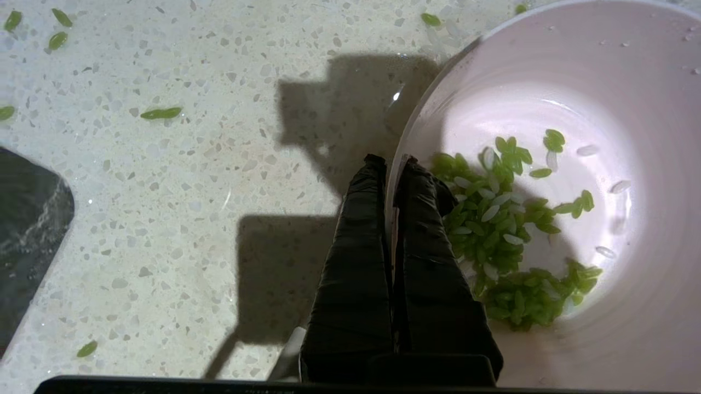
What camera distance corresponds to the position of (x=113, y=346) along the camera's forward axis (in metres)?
0.16

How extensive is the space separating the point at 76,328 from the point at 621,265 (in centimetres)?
26.0

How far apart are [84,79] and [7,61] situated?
3.2 cm

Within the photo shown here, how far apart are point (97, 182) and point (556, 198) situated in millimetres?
215

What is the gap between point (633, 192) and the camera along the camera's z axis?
0.558 feet

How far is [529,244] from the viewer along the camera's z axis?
0.17 metres

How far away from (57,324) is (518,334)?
0.690ft

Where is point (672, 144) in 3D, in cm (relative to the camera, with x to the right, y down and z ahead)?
(14.0, -2.6, 15.5)

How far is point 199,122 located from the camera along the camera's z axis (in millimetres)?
159

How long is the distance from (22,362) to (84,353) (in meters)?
0.03

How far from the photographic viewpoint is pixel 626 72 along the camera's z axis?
144 mm

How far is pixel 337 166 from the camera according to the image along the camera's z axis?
162 millimetres

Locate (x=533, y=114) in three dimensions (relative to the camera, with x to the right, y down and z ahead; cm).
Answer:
(8.4, -4.2, 16.6)

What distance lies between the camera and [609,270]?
0.577 ft

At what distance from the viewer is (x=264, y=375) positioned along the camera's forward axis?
6.47 inches

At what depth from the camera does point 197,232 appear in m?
0.16

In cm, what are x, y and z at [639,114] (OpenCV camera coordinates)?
(12.6, -3.9, 15.6)

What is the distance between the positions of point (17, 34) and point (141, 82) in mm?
55
